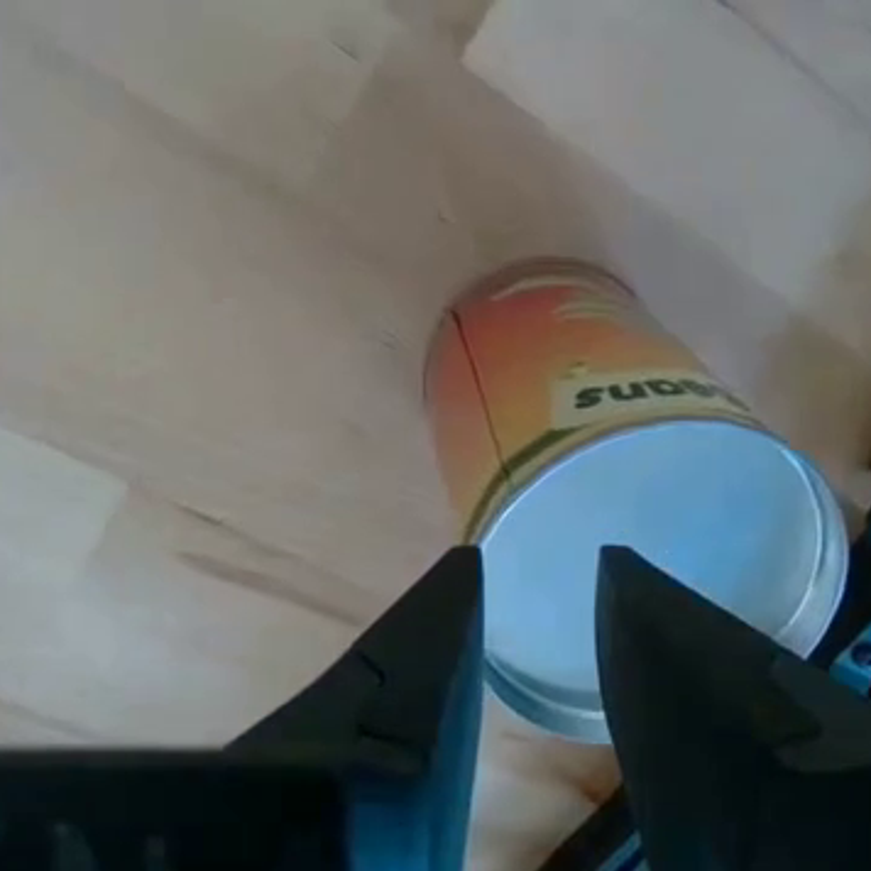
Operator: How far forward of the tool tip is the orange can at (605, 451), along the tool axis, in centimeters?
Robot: 2.0 cm.
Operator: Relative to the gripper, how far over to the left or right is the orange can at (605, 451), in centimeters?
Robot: Right: 0.9 cm.
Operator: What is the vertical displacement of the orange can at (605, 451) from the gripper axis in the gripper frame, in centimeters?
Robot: Up: 1.0 cm.
